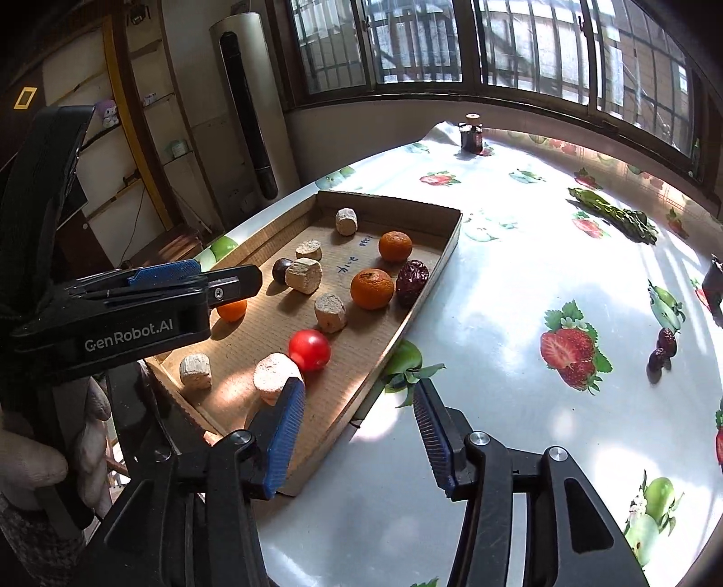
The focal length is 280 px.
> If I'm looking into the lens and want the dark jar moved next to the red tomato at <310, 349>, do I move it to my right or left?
Right
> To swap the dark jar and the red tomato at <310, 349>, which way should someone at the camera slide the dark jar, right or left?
Left
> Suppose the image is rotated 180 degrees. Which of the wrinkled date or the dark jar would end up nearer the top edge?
The wrinkled date
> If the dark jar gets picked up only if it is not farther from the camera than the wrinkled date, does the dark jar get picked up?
No
